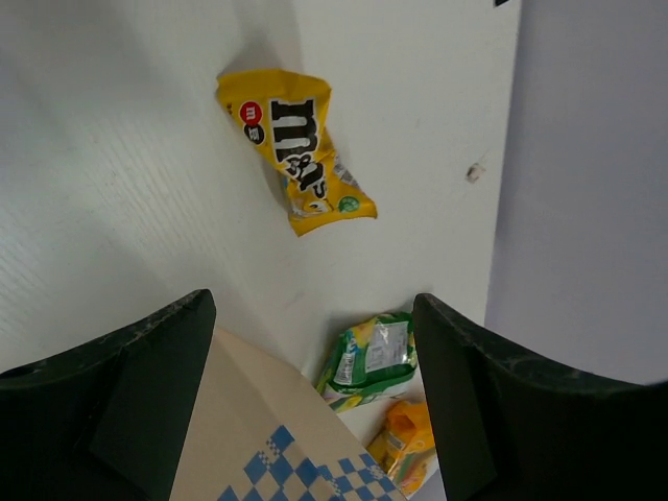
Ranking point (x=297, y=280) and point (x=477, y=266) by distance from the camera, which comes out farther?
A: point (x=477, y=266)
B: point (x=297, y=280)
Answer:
A
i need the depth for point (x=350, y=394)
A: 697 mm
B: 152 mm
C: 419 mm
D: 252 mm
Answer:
C
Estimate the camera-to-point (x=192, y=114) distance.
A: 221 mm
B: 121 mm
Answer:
A
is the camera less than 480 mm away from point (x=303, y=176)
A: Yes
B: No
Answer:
A
